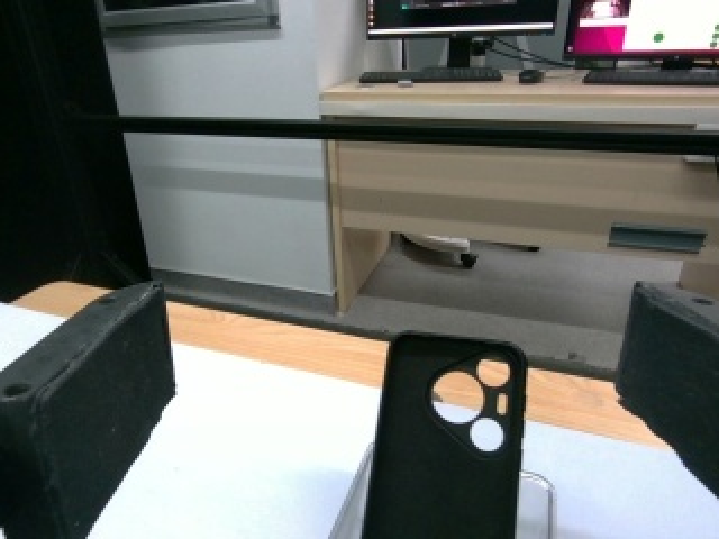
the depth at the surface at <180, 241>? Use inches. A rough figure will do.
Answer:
Approximately 72 in.
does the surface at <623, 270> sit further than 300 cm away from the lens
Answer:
No.
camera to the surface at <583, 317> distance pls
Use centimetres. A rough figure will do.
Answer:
Its depth is about 166 cm.
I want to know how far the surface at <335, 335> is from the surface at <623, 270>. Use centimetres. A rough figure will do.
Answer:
It's about 178 cm.
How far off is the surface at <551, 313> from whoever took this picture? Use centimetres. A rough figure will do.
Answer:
It's roughly 169 cm from the lens.
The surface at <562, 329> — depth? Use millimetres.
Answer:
It's 1597 mm away.
